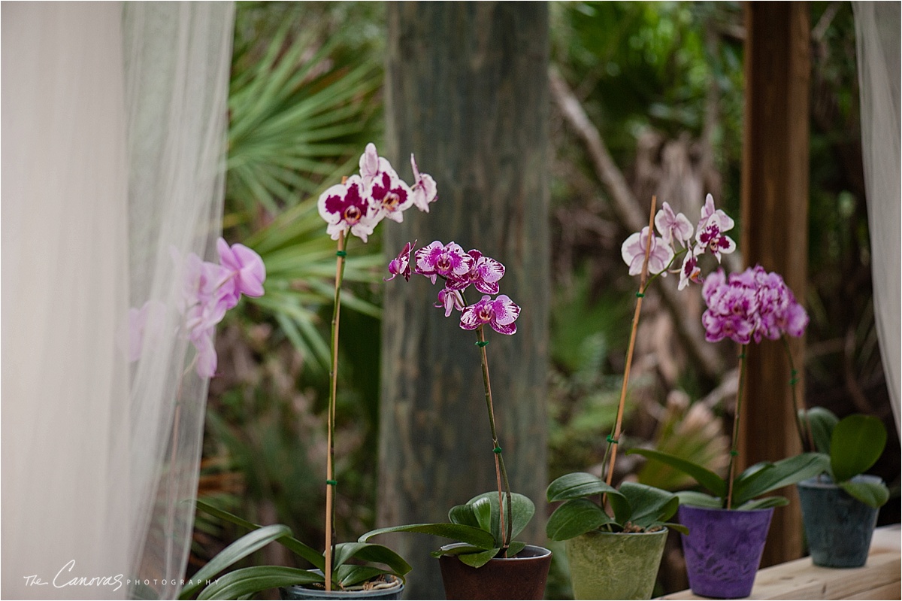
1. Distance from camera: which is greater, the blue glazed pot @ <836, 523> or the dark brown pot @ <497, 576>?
The blue glazed pot
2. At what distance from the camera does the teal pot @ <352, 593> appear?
Around 1.44 metres
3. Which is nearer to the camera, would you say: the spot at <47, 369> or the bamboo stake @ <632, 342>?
The spot at <47, 369>
